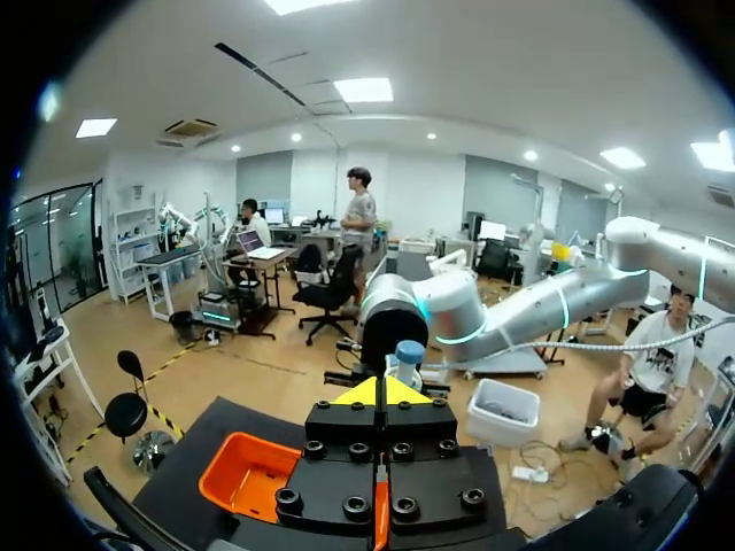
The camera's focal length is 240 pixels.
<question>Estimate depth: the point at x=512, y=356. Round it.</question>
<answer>189 cm</answer>
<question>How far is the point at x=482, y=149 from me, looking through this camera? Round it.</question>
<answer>371 cm</answer>
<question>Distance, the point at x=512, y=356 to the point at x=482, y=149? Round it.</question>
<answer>372 cm</answer>
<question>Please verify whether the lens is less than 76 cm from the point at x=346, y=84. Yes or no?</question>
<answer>No</answer>
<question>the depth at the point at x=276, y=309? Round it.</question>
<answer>272 cm</answer>
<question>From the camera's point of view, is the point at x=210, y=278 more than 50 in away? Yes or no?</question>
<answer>Yes</answer>
